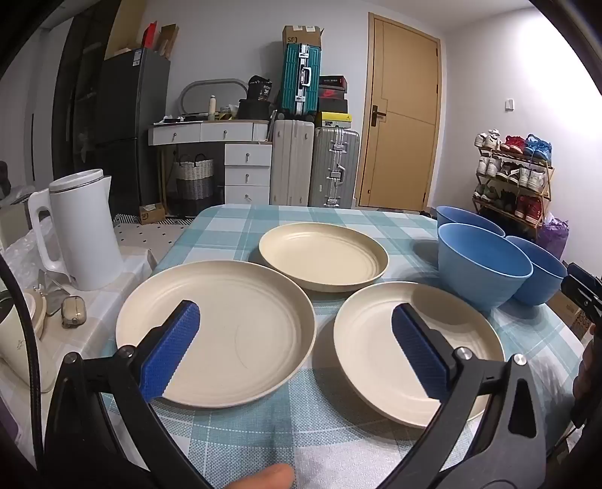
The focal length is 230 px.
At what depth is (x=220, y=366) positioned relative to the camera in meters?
0.200

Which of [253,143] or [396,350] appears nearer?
[396,350]

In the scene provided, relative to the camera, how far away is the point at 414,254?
48.4 cm

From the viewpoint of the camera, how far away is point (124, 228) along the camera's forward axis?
1695mm

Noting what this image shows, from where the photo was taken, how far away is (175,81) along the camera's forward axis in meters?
1.968

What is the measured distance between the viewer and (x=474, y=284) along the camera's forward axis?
25.2 cm

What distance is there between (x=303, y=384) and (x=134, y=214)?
2242 mm

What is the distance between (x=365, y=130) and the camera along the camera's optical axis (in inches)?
97.19

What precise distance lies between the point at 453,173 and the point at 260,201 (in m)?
2.463

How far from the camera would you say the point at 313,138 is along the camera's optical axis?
74.19 inches

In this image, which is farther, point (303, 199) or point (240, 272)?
point (303, 199)

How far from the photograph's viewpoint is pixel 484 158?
157.0 cm

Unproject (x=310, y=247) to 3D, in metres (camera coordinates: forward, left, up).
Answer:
(0.468, -0.033, -0.029)

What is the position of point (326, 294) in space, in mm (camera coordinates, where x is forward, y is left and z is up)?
(335, -48, -92)

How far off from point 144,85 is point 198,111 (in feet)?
2.372

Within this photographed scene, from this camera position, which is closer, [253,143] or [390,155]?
[253,143]

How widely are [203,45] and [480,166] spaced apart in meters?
3.238

